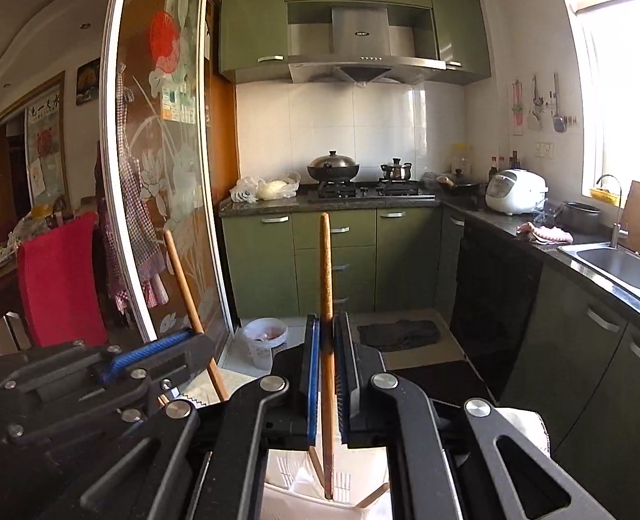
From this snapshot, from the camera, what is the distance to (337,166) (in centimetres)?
169.6

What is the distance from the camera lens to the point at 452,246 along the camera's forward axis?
152.7 centimetres

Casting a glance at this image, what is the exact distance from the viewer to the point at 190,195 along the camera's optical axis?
1273 mm

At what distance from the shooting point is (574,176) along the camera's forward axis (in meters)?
1.051

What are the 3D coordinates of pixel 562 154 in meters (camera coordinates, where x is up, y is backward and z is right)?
(0.543, -1.107, 1.264)

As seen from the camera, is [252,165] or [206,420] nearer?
[206,420]

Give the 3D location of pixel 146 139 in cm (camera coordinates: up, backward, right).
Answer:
(41.3, -84.8, -60.1)

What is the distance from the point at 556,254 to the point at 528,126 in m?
1.089

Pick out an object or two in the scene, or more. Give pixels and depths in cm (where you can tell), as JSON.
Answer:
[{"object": "stove", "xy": [368, 190], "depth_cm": 180.8}, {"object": "steel sink", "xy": [621, 268]}, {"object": "white rice cooker", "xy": [516, 192], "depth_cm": 115.0}]

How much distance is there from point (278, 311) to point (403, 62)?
1.690 m

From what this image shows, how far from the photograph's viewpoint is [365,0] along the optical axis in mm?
1299

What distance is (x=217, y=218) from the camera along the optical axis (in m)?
1.610

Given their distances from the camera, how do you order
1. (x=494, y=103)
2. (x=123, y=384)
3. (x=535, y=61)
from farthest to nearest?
1. (x=494, y=103)
2. (x=535, y=61)
3. (x=123, y=384)

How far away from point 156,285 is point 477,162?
2.081 metres

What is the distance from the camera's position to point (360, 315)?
1.891m

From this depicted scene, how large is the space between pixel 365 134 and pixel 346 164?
1.417 feet

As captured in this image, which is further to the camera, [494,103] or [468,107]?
[468,107]

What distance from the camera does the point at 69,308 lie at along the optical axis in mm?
777
